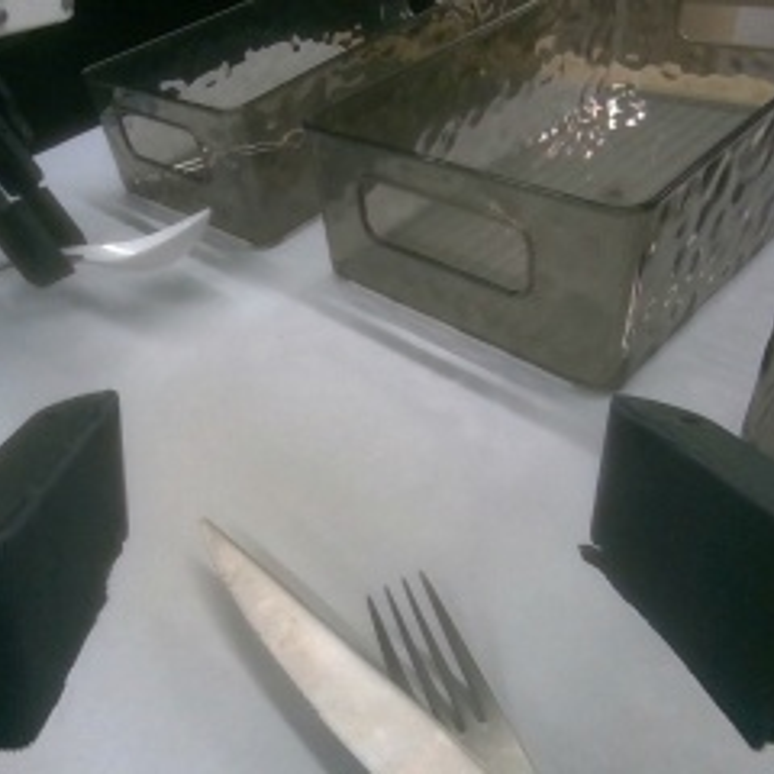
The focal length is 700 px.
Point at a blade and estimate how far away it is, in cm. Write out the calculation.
Position in the image: (395, 736)
Opposite edges: (300, 691), (346, 645)
Span in the image = sqrt((346 - 300)^2 + (691 - 645)^2) = 65 px
True span: about 1.7 cm
Distance from the camera = focal length * true span / span in the image = 700 * 1.7 / 65 = 18.3 cm
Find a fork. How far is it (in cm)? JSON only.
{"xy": [456, 698], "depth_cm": 18.4}
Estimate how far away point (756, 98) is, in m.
0.391
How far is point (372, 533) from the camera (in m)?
0.229
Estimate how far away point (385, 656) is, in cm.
19.4
